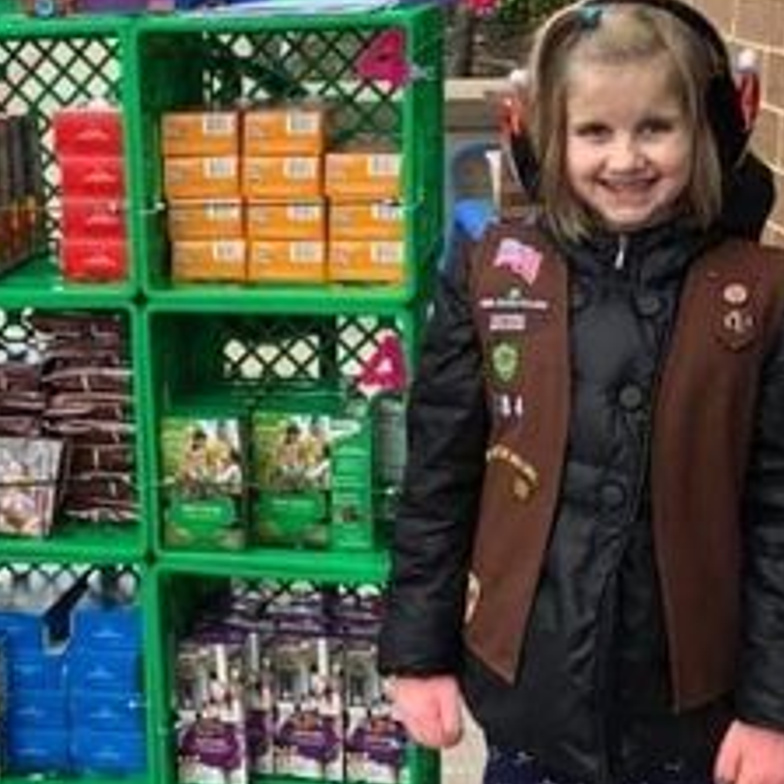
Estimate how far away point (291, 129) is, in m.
2.893
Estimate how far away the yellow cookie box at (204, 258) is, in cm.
297.7
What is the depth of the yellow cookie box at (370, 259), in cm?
291.0
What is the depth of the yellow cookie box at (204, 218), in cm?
295.5
